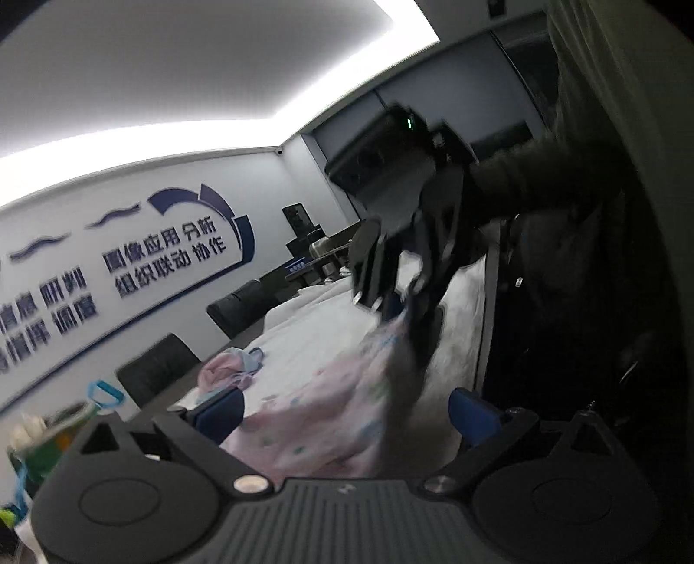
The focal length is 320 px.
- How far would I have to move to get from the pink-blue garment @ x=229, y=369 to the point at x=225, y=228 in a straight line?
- about 3.2 m
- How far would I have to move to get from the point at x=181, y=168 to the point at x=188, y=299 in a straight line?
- about 1.5 m
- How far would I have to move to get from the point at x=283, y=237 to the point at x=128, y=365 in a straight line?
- about 2.9 m
